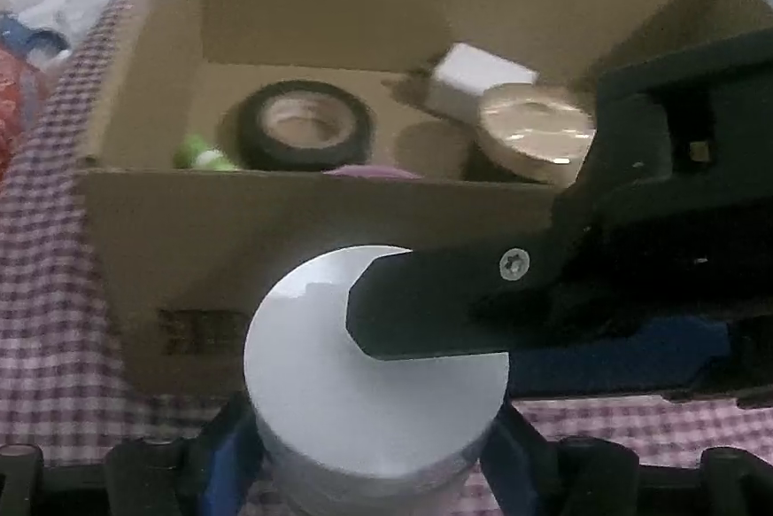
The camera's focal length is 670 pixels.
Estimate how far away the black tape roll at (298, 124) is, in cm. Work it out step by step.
Real span ≈ 6.4 cm
Opposite edges: (236, 125), (372, 125)
Span in pixels = 372 − 236 = 136 px
Depth = focal length × real span / span in pixels = 670 × 6.4 / 136 = 31.5 cm
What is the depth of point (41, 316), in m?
0.24
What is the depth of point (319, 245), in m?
0.16
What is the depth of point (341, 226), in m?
0.16
